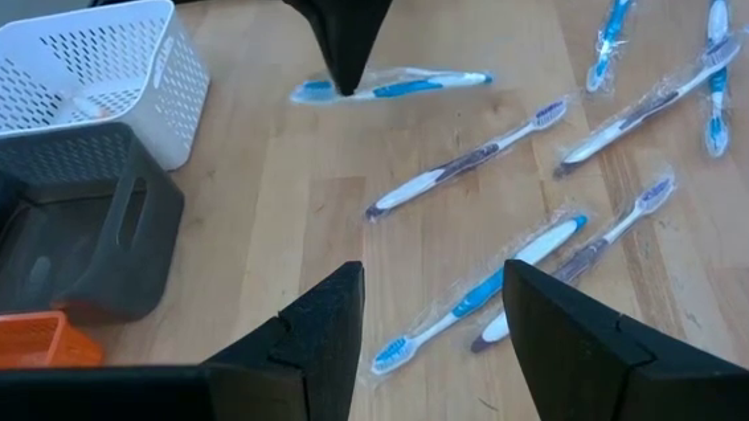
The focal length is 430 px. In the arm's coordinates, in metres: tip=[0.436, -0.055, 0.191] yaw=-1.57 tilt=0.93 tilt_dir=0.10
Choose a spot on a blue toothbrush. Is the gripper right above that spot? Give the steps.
Blue toothbrush: at (401, 86)
Where the gripper would land: (450, 395)
Gap right in the image ≈ -0.025 m
Gap up in the image ≈ 0.254 m
Image right, in the arm's axes = (cos(yaw), sin(yaw)) = (cos(-1.57), sin(-1.57)) = (0.001, -1.000)
Image up, in the arm's axes = (-sin(yaw), cos(yaw)) = (1.000, 0.001)
Move = gap right × image right + gap up × image up = -0.025 × (0.001, -1.000) + 0.254 × (1.000, 0.001) = (0.254, 0.025) m
Goal = tip + move = (0.436, -0.055) + (0.254, 0.025) = (0.690, -0.030) m
Length of the move = √(0.254² + 0.025²) = 0.255 m
Lined up (within 0.02 m)? 0.255 ≥ 0.02, so no
